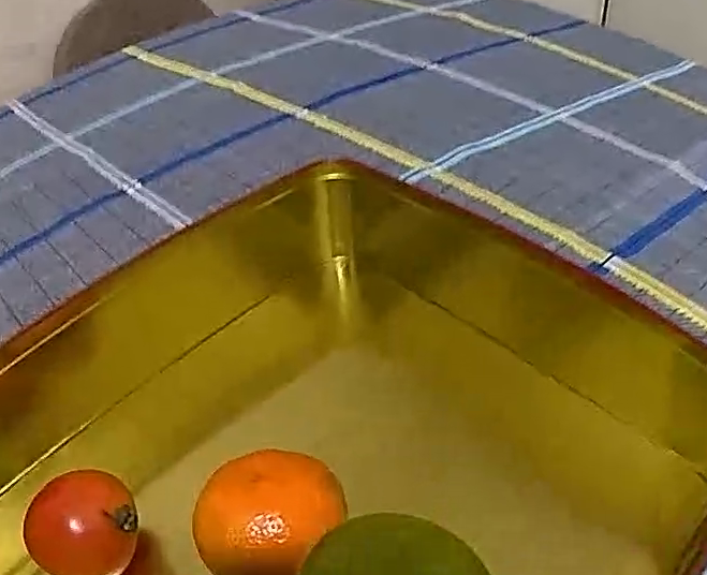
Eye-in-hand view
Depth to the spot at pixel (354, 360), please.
22.6 centimetres
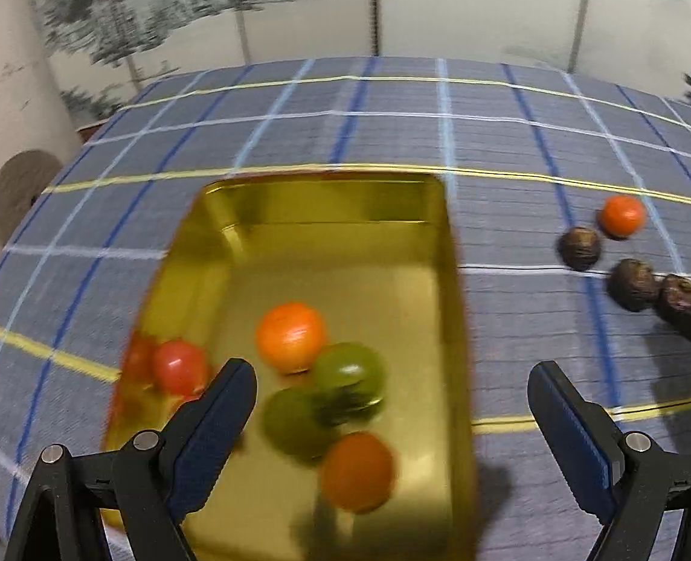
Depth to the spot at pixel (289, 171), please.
33.4 centimetres
